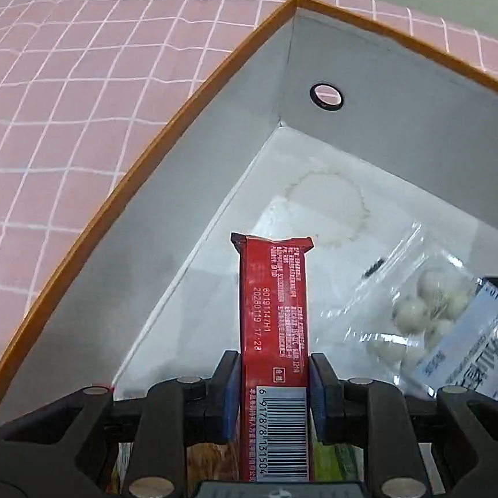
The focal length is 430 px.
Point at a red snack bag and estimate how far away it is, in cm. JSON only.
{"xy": [272, 267], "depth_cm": 16.3}
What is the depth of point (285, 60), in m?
0.239
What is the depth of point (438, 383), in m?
0.143
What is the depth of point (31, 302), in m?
0.235
